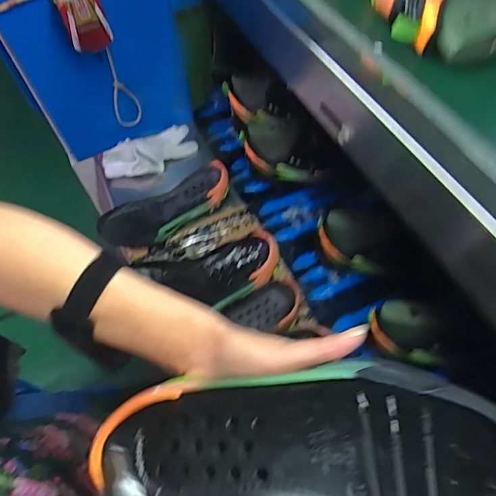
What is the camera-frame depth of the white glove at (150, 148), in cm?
87.0
